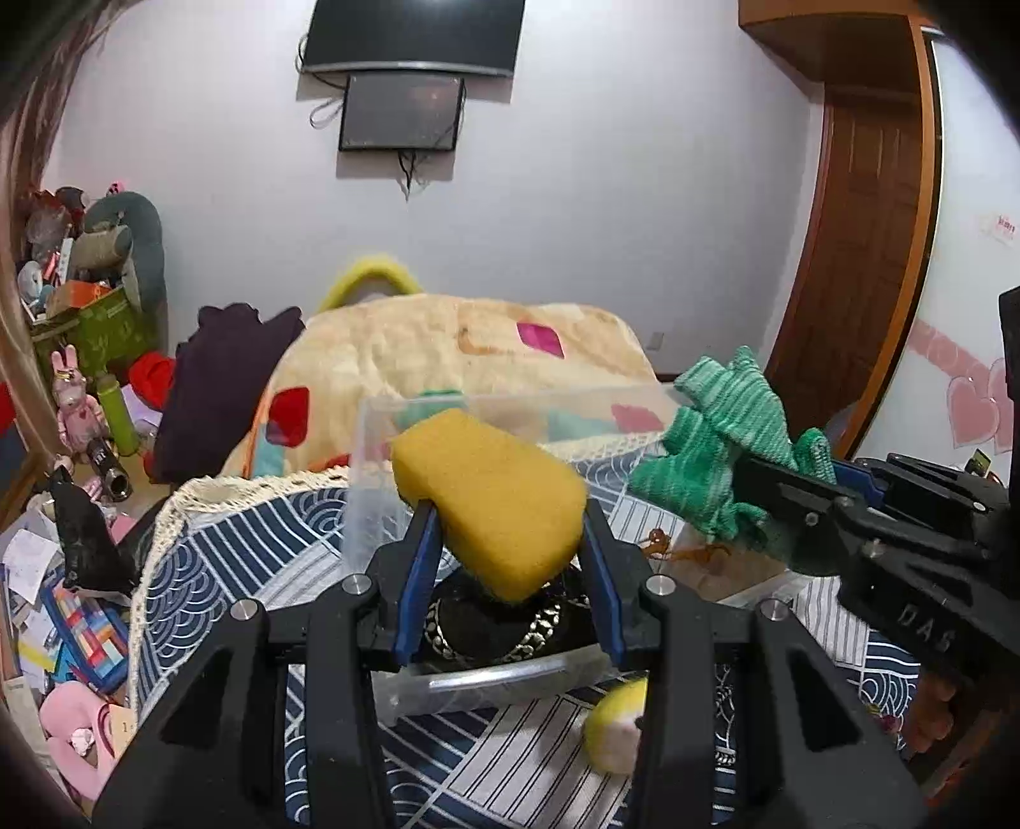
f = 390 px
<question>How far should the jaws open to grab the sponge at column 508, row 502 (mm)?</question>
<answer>~39 mm</answer>
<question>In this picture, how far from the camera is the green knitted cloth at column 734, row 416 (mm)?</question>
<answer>~129 mm</answer>
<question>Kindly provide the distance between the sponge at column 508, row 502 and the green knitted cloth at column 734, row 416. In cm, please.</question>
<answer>~9.0 cm</answer>
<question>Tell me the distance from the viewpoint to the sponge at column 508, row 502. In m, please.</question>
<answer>~0.106 m</answer>
